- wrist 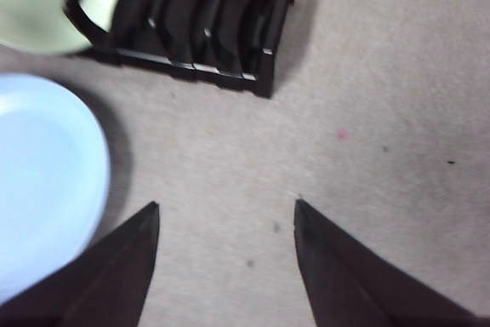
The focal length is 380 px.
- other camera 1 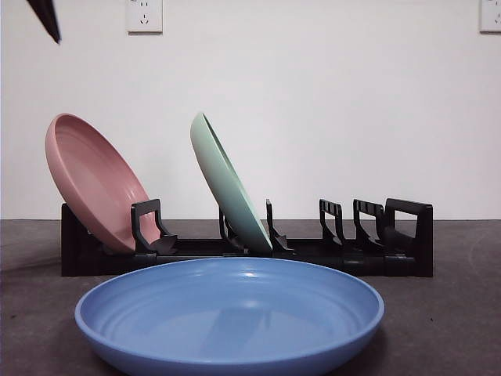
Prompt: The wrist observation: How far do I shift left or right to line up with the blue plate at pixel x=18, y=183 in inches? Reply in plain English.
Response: Best guess: 7.1 inches left.

